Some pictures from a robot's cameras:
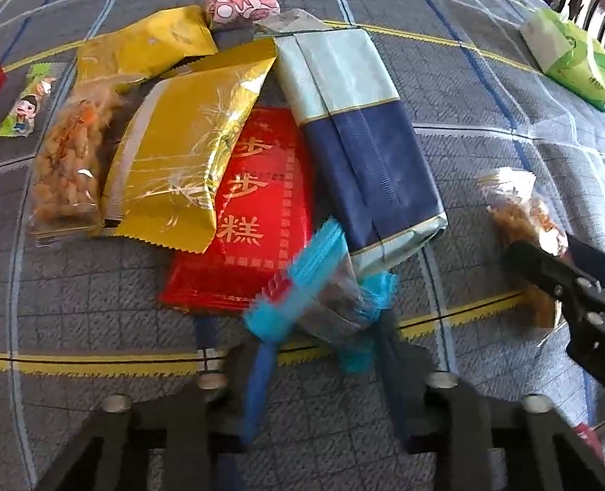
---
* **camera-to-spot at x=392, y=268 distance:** 14.5 centimeters
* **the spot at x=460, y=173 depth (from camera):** 17.2 centimeters
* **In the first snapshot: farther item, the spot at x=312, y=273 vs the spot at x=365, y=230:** the spot at x=365, y=230
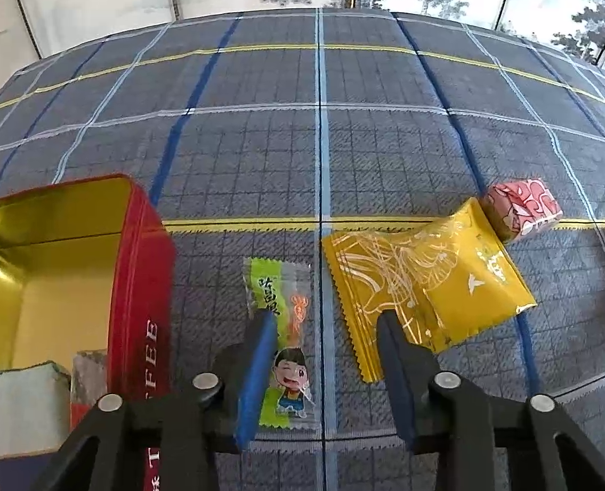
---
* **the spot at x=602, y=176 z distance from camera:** 19.8 centimeters
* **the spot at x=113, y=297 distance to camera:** 10.1 centimeters
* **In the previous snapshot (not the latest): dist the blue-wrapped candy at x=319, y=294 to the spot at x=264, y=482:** 7.9 centimeters
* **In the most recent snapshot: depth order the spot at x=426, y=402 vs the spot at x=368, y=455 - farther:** the spot at x=368, y=455
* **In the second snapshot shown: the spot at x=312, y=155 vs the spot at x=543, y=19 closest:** the spot at x=312, y=155
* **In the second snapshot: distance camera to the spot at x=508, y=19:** 70.9 centimeters
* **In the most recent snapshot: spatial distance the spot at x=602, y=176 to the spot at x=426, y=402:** 29.0 centimeters
